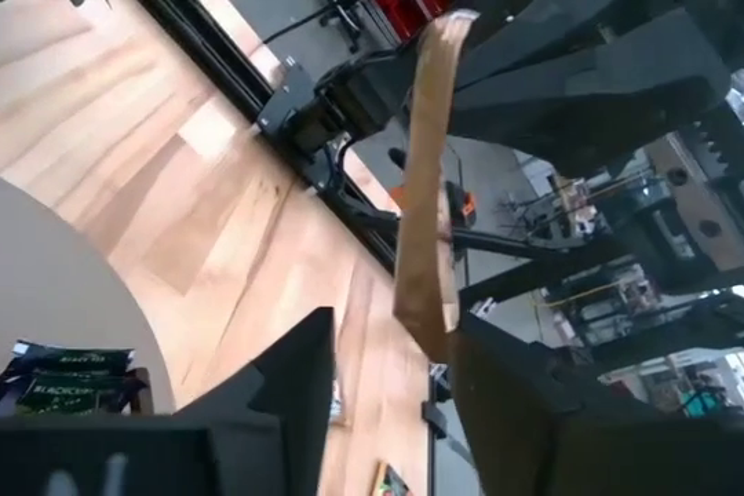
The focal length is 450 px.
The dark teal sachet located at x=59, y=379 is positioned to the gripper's left.
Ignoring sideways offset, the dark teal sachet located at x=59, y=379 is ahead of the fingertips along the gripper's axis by 7.9 cm.
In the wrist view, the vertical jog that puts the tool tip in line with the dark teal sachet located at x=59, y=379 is 7.3 cm down.
